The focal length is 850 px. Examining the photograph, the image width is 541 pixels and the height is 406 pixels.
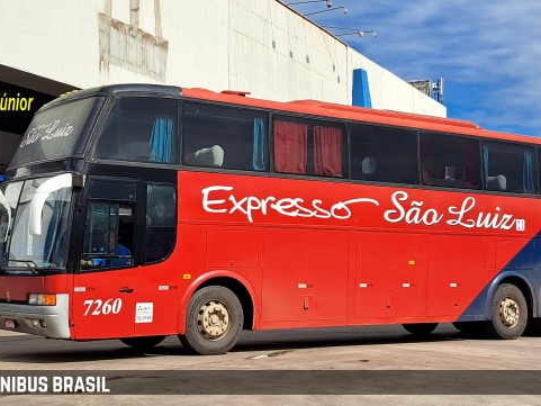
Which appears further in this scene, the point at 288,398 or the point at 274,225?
the point at 274,225

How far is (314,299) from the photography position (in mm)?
13796

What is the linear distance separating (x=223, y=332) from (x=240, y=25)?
28.4 m

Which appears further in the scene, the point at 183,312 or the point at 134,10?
the point at 134,10

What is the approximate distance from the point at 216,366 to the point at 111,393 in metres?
2.55

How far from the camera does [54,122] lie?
1253cm

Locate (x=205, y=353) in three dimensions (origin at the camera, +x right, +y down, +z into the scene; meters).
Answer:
(-0.95, 2.19, 12.42)

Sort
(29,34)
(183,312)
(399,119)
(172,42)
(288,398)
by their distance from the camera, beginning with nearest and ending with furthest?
(288,398) → (183,312) → (399,119) → (29,34) → (172,42)

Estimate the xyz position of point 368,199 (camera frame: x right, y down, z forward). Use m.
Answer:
(1.67, -0.06, 14.48)

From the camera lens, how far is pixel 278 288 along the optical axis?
13.4 m

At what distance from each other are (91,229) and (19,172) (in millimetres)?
1795

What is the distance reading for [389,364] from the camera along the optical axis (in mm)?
11328

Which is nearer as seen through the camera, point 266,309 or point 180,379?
point 180,379

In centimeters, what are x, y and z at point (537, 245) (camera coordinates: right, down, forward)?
(533, 86, 1689)

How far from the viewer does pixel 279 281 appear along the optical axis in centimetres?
1340

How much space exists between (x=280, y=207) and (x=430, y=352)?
3.26 metres

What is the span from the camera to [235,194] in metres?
12.9

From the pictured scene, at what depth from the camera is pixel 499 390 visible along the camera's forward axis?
9.07 metres

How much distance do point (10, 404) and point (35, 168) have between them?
16.0 ft

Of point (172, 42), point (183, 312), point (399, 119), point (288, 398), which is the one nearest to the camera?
point (288, 398)

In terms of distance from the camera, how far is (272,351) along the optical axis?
1343 centimetres

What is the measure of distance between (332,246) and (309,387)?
17.1 feet

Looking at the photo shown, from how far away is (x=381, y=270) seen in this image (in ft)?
48.4
